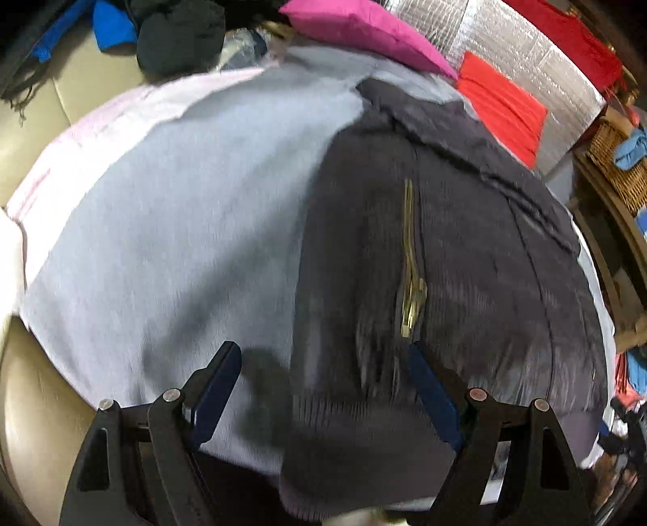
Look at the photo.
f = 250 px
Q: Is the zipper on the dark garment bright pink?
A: No, the zipper is gold-coloured.
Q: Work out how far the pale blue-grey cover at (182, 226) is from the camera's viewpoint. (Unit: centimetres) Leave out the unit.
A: 14.8
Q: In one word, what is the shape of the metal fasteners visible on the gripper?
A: Round
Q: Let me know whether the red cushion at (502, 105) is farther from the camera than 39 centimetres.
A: Yes
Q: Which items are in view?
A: Jacket, pale cloth, cushions, wicker basket, gripper jaws
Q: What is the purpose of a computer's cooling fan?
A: It moves air to carry heat away from the components.
